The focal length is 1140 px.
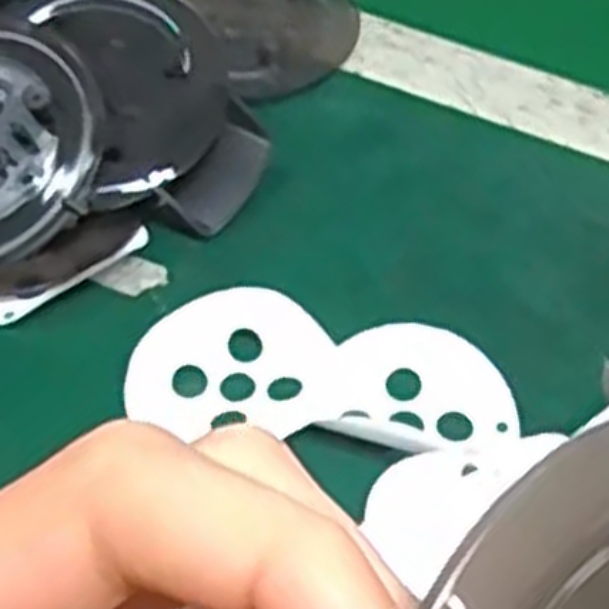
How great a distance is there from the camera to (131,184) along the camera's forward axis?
357mm

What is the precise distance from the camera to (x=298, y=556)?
10.8 centimetres

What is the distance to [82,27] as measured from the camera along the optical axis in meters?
0.381

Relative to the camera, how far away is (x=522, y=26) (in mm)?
980

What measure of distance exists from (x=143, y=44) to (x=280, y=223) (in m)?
0.077

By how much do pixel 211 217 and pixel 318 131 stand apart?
5.9cm

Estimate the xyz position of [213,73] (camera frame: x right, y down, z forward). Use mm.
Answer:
(-30, -76, 373)

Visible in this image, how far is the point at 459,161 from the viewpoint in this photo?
393 millimetres

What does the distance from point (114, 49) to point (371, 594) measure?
0.303 meters

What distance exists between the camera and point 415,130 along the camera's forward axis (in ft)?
1.330

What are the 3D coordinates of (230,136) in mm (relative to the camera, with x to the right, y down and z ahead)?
(-24, -55, 371)

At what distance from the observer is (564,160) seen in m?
0.394

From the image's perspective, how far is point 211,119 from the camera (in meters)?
0.368

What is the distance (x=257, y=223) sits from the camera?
14.64 inches

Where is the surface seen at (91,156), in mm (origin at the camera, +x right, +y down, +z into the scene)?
(-66, -46, 352)
